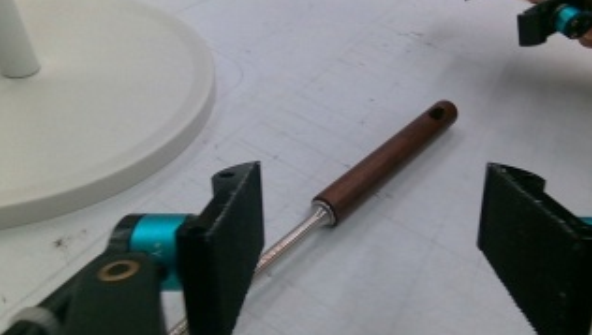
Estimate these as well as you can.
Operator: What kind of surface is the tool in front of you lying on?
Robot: A pale, scuffed flat surface.
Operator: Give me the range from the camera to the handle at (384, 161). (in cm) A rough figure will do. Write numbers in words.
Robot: Twenty-two centimetres
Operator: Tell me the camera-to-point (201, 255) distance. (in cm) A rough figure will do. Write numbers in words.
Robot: Seven centimetres
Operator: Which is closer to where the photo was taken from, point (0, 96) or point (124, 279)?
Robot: Point (124, 279)
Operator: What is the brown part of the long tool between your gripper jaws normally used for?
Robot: It is used for holding the tool in the hand.
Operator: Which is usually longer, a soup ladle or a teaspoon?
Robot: A soup ladle is usually longer than a teaspoon.
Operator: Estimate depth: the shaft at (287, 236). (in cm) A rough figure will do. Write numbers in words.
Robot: Nineteen centimetres
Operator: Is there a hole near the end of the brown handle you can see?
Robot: Yes, there is.
